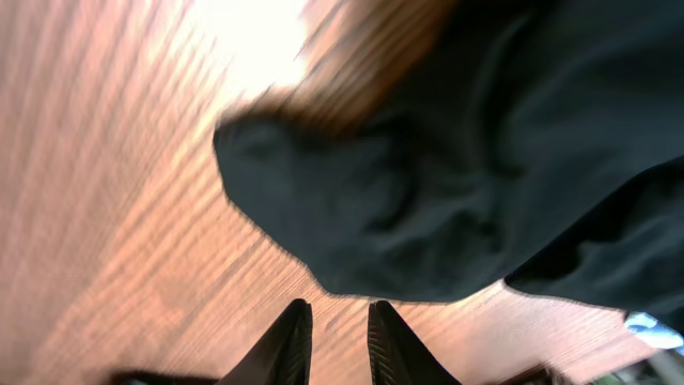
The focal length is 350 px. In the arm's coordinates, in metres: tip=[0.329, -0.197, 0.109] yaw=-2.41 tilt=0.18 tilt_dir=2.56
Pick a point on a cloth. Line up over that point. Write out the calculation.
Cloth: pixel (504, 176)
Spot straight below the gripper: (331, 149)
Error right in the image: about 0.079 m
Error up in the image: about -0.001 m
Image right, in the arm's axes = (cos(yaw), sin(yaw)) = (cos(-2.41), sin(-2.41)) = (-0.744, -0.668)
Image up, in the arm's axes = (-sin(yaw), cos(yaw)) = (0.668, -0.744)
Move = error right * image right + error up * image up = 0.079 * (-0.744, -0.668) + (-0.001) * (0.668, -0.744) = (-0.059, -0.052) m
New position = tip + move = (0.329, -0.197) + (-0.059, -0.052) = (0.270, -0.249) m
Length of the move = sqrt((-0.059)^2 + (-0.052)^2) = 0.079 m
Lined up before moving (within 0.02 m)? 0.079 >= 0.02, so no
